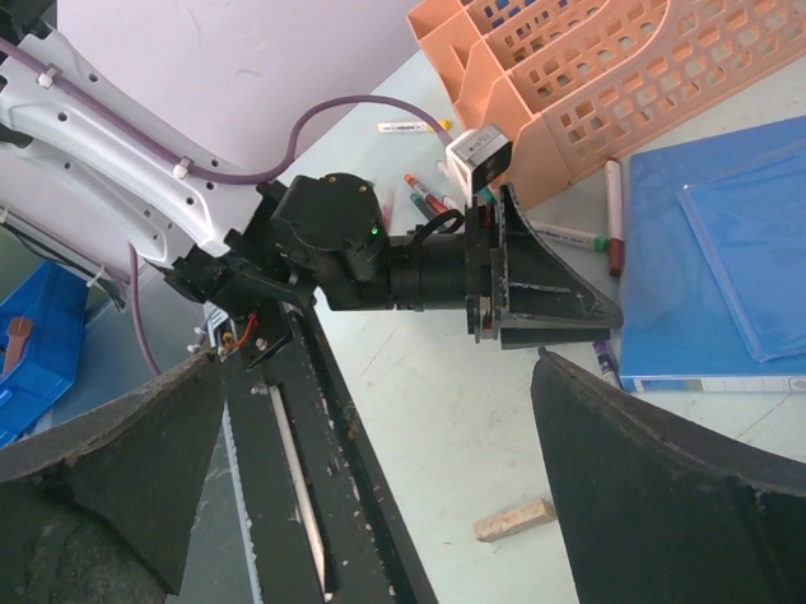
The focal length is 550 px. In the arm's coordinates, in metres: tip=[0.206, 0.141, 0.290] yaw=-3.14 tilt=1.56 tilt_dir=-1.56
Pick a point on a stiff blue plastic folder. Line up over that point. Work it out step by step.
Stiff blue plastic folder: pixel (804, 222)
Going straight down, the gripper lands at: (622, 560)
Gap right in the picture ≈ 0.175 m
Gap up in the picture ≈ 0.195 m
Picture right, in the arm's axes = (cos(yaw), sin(yaw)) = (cos(-3.14), sin(-3.14)) = (-1.000, -0.002)
Picture up, in the arm's axes = (-sin(yaw), cos(yaw)) = (0.002, -1.000)
Move = gap right * picture right + gap up * picture up = 0.175 * (-1.000, -0.002) + 0.195 * (0.002, -1.000) = (-0.175, -0.195) m
New position = tip + move = (0.206, 0.141) + (-0.175, -0.195) = (0.031, -0.054) m
Length of the move = sqrt((-0.175)^2 + (-0.195)^2) = 0.262 m
Lined up before moving (within 0.02 m)? 0.262 >= 0.02, so no
